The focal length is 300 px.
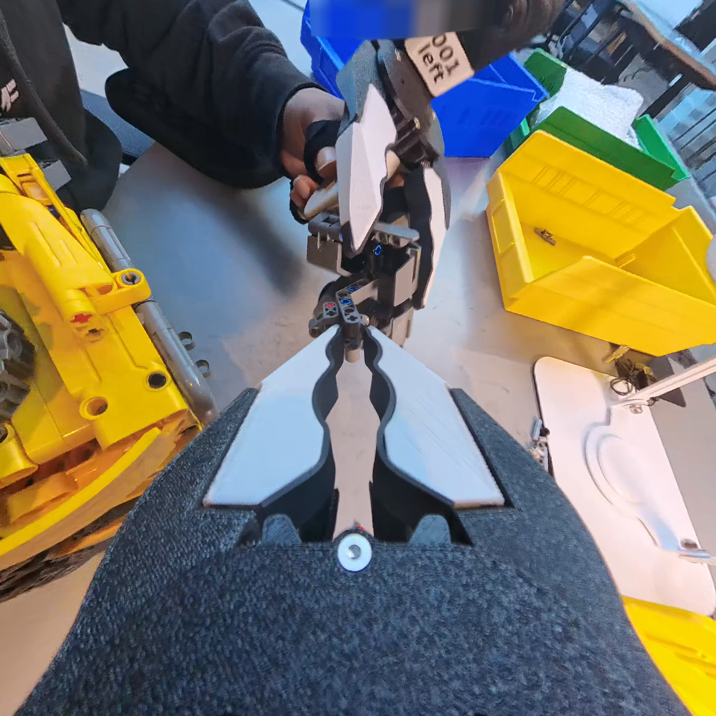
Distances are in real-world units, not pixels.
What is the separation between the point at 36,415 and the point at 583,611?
0.453ft

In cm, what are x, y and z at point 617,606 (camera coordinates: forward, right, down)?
(4.9, 4.2, 4.0)

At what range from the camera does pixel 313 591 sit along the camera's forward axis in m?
0.047

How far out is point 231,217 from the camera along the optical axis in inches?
11.30

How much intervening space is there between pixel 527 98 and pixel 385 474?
22.94 inches

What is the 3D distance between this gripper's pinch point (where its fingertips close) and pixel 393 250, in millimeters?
46

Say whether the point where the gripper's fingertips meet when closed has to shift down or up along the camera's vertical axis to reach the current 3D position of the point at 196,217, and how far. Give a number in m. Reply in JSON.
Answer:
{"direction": "up", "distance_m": 0.114}

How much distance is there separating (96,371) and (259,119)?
244 millimetres

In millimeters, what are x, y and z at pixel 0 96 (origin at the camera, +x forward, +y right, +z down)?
(169, -201, -147)

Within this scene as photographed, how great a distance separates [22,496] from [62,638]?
113 millimetres

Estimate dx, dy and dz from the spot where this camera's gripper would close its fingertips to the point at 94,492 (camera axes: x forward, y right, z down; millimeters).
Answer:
(-74, -69, 50)

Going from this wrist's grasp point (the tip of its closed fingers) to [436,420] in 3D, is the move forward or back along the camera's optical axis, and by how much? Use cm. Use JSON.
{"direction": "back", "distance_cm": 7.0}

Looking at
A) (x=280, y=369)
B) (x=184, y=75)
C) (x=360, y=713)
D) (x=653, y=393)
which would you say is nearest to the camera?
(x=360, y=713)

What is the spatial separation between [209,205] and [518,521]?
33.3 centimetres

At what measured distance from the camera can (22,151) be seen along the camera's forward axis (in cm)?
11.7

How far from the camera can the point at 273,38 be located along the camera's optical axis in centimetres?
23.1

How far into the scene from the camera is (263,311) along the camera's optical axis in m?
0.255

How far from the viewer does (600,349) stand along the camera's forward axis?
0.388 meters

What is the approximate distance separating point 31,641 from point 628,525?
42.4 centimetres

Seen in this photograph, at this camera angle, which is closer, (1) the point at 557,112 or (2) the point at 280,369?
(2) the point at 280,369

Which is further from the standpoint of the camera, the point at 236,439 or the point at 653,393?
the point at 653,393

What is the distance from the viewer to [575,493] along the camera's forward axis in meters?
0.275

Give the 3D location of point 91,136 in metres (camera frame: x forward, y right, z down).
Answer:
(0.245, -0.218, -0.181)

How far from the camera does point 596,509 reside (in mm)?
274

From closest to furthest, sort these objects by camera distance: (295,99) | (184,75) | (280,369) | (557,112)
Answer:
(280,369)
(295,99)
(184,75)
(557,112)

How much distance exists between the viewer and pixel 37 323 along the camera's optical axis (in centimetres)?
9.1

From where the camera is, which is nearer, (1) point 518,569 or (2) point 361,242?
(1) point 518,569
